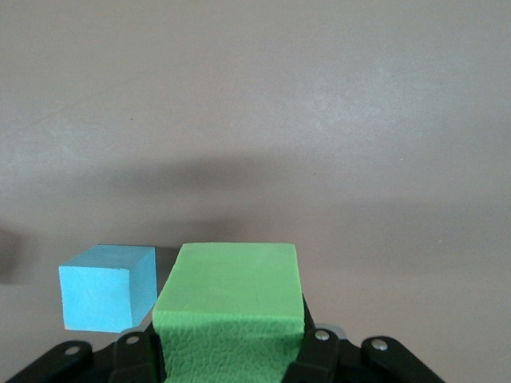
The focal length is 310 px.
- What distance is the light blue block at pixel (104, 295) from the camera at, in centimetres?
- The camera is 25.9 cm from the light blue block at pixel (104, 295).
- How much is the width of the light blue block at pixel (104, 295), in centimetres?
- roughly 8.2 cm
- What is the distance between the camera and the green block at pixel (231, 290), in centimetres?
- Its depth is about 12.6 cm.
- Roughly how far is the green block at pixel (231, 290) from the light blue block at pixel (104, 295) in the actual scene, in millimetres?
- I get 184 mm.
